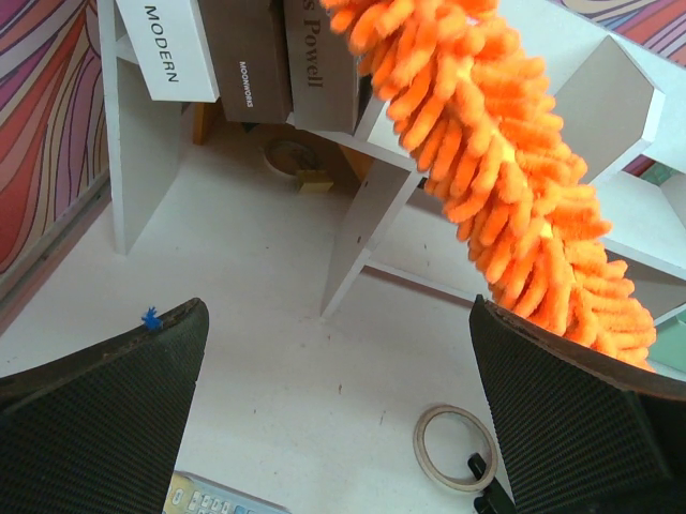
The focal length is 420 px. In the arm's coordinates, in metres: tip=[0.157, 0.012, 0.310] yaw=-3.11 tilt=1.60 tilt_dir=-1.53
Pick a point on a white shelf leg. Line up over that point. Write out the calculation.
White shelf leg: at (387, 190)
Spot straight below the gripper: (223, 491)
Gap right in the image: about 0.089 m
Gap up in the image: about 0.225 m
Image right, in the arm's axes = (cos(yaw), sin(yaw)) = (cos(-3.11), sin(-3.11)) = (-1.000, -0.032)
Image up, in the arm's axes = (-sin(yaw), cos(yaw)) = (0.032, -1.000)
Move = gap right * image right + gap up * image up = 0.089 * (-1.000, -0.032) + 0.225 * (0.032, -1.000) = (-0.082, -0.228) m
Target = tip + move = (0.157, 0.012) + (-0.082, -0.228) = (0.075, -0.216) m
Length of the move = sqrt((-0.082)^2 + (-0.228)^2) = 0.242 m
Lined up before the move (within 0.02 m)? 0.242 >= 0.02, so no
